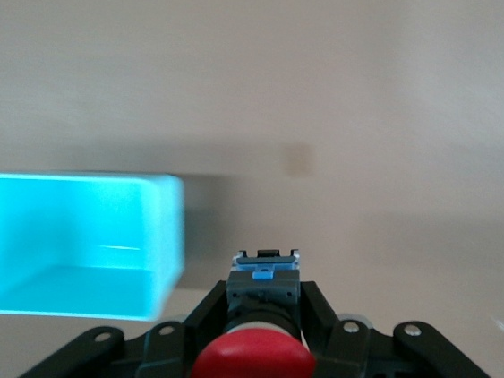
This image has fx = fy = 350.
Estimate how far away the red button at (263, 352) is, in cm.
10.2
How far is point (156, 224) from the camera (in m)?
0.269
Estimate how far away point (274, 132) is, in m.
0.305
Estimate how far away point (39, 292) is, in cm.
28.7
